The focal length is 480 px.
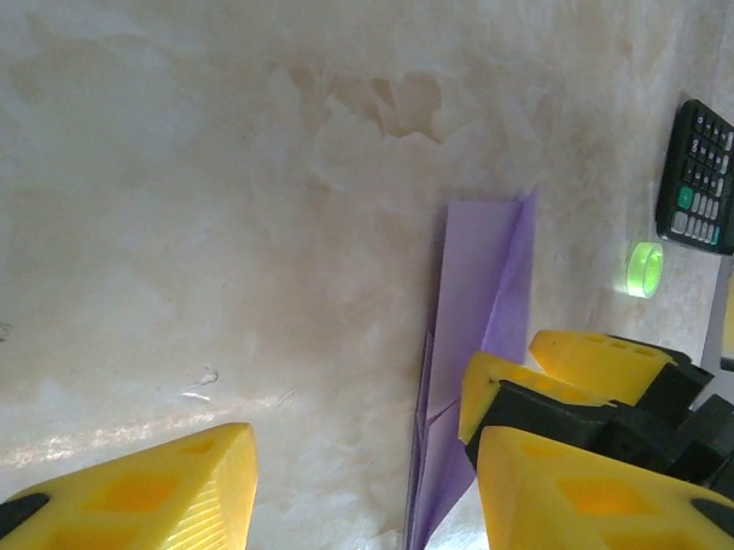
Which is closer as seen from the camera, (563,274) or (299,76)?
(299,76)

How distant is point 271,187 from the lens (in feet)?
0.51

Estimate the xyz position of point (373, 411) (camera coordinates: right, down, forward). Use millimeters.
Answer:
(3, 59, 206)

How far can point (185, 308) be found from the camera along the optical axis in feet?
0.47

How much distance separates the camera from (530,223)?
0.875 feet

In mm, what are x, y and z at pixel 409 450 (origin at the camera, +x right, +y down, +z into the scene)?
(21, 84, 228)

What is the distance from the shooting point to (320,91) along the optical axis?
162mm

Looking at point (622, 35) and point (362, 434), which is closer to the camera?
point (362, 434)

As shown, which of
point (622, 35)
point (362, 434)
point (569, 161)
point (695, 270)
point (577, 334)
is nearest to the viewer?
point (362, 434)

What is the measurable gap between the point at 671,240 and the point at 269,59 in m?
0.40

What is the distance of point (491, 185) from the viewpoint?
9.35 inches

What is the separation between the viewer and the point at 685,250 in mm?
483

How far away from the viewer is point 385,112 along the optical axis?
0.600ft

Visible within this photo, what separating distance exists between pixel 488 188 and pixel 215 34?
14.7cm

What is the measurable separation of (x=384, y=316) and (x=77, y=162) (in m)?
0.12

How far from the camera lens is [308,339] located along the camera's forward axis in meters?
0.18

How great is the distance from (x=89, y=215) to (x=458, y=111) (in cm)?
15.5

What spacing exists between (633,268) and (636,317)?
61mm

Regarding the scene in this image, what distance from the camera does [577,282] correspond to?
0.32m

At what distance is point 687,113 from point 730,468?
0.34 m

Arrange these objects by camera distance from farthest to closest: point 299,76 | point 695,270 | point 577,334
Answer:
point 695,270 > point 577,334 > point 299,76

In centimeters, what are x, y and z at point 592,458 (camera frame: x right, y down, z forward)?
(3.6, 2.9, 7.5)

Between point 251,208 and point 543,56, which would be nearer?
point 251,208
